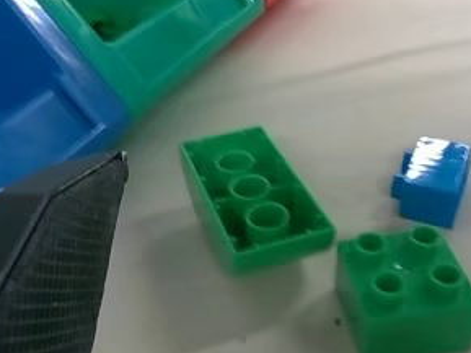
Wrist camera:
will need to grip the green block seen at (263,220), how wide is it
Answer: 33 mm
